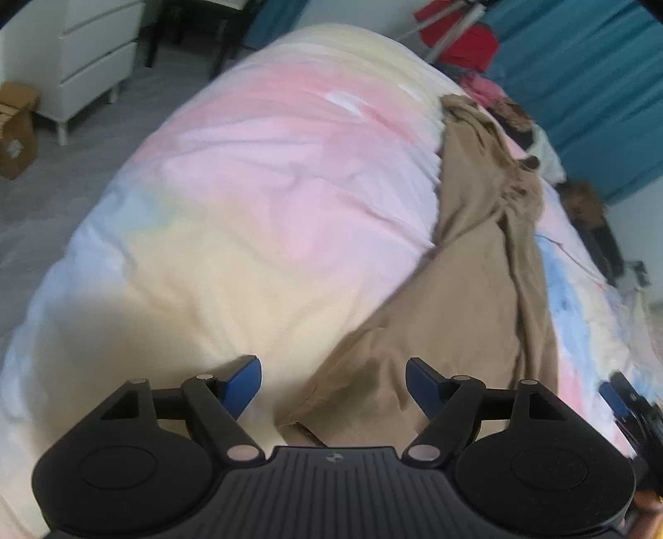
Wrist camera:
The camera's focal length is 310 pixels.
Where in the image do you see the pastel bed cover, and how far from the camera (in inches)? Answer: <257, 199>, 8.2 in
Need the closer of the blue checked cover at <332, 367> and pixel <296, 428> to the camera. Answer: No blue checked cover visible.
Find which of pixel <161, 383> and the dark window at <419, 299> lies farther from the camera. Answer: No dark window in this image.
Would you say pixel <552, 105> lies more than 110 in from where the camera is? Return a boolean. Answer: False
